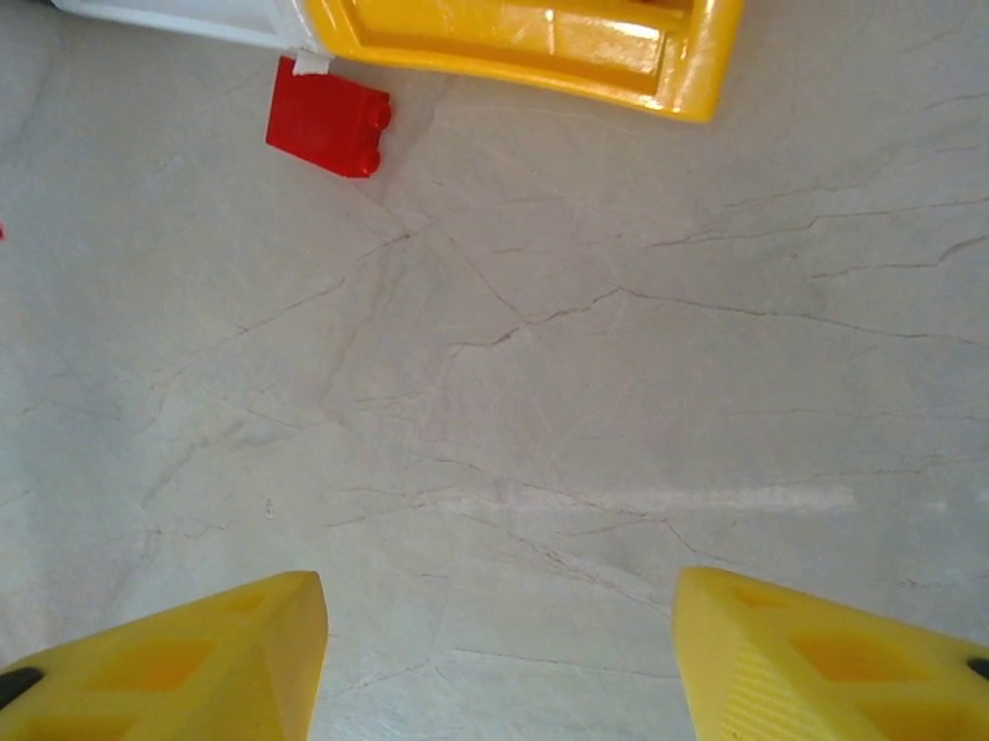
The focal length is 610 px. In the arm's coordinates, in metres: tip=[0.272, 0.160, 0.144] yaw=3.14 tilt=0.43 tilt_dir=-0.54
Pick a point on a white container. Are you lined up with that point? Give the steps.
White container: at (272, 27)
Spot straight below the gripper: (636, 386)
Gap right in the image ≈ -0.109 m
Gap up in the image ≈ 0.118 m
Image right, in the arm's axes = (cos(yaw), sin(yaw)) = (cos(3.14), sin(3.14)) = (-1.000, 0.002)
Image up, in the arm's axes = (-sin(yaw), cos(yaw)) = (-0.002, -1.000)
Move = gap right × image right + gap up × image up = -0.109 × (-1.000, 0.002) + 0.118 × (-0.002, -1.000) = (0.109, -0.118) m
New position = tip + move = (0.272, 0.160) + (0.109, -0.118) = (0.381, 0.042) m
Distance to move = √(0.109² + (-0.118)²) = 0.161 m
Lined up (within 0.02 m)? 0.161 ≥ 0.02, so no
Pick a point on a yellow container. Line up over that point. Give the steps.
Yellow container: at (646, 54)
Spot straight below the gripper: (636, 386)
Gap right in the image ≈ 0.006 m
Gap up in the image ≈ 0.097 m
Image right, in the arm's axes = (cos(yaw), sin(yaw)) = (cos(3.14), sin(3.14)) = (-1.000, 0.002)
Image up, in the arm's axes = (-sin(yaw), cos(yaw)) = (-0.002, -1.000)
Move = gap right × image right + gap up × image up = 0.006 × (-1.000, 0.002) + 0.097 × (-0.002, -1.000) = (-0.006, -0.097) m
New position = tip + move = (0.272, 0.160) + (-0.006, -0.097) = (0.266, 0.063) m
Distance to move = √((-0.006)² + (-0.097)²) = 0.097 m
Already lined up (within 0.02 m)? 0.097 ≥ 0.02, so no
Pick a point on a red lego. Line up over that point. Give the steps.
Red lego: at (328, 119)
Spot straight below the gripper: (636, 386)
Gap right in the image ≈ -0.107 m
Gap up in the image ≈ 0.094 m
Image right, in the arm's axes = (cos(yaw), sin(yaw)) = (cos(3.14), sin(3.14)) = (-1.000, 0.002)
Image up, in the arm's axes = (-sin(yaw), cos(yaw)) = (-0.002, -1.000)
Move = gap right × image right + gap up × image up = -0.107 × (-1.000, 0.002) + 0.094 × (-0.002, -1.000) = (0.107, -0.094) m
New position = tip + move = (0.272, 0.160) + (0.107, -0.094) = (0.379, 0.066) m
Distance to move = √(0.107² + (-0.094)²) = 0.142 m
Already lined up (within 0.02 m)? 0.142 ≥ 0.02, so no
